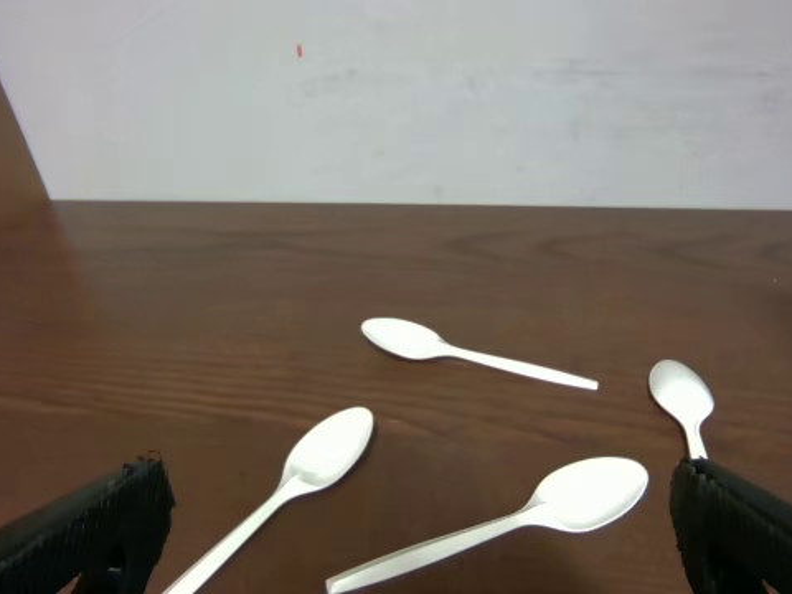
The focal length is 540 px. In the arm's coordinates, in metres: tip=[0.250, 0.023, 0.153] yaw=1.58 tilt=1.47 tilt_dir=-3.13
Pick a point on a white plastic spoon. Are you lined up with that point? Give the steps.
White plastic spoon: at (593, 489)
Spot straight below the gripper: below the picture
Offset right in the picture ≈ 0.089 m
Offset up in the picture ≈ 0.119 m
Picture right, in the arm's axes = (cos(yaw), sin(yaw)) = (cos(1.58), sin(1.58)) = (-0.009, 1.000)
Picture up, in the arm's axes = (-sin(yaw), cos(yaw)) = (-1.000, -0.009)
Move = offset right * picture right + offset up * picture up = 0.089 * (-0.009, 1.000) + 0.119 * (-1.000, -0.009) = (-0.120, 0.088) m
New position = tip + move = (0.250, 0.023) + (-0.120, 0.088) = (0.130, 0.111) m
Length of the move = sqrt((-0.120)^2 + 0.088^2) = 0.149 m
Lined up (within 0.02 m)? 0.149 >= 0.02, so no
